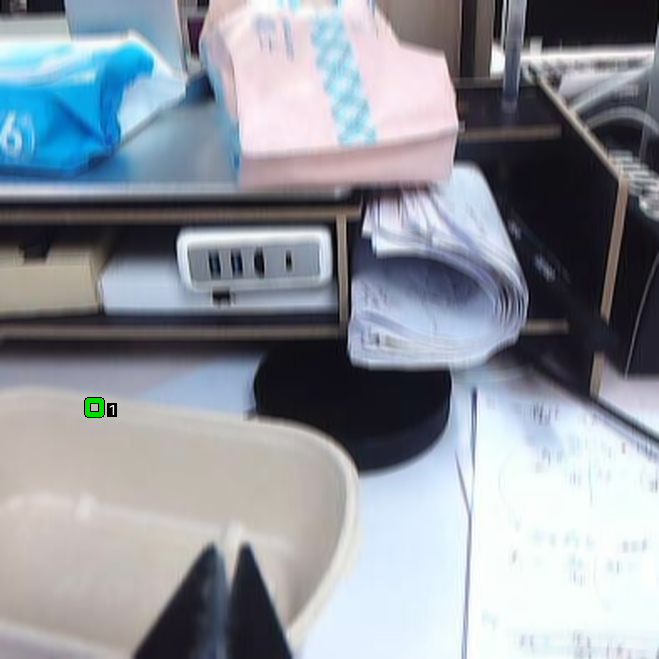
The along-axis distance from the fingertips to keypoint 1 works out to 18 centimetres.
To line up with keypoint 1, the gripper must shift left.
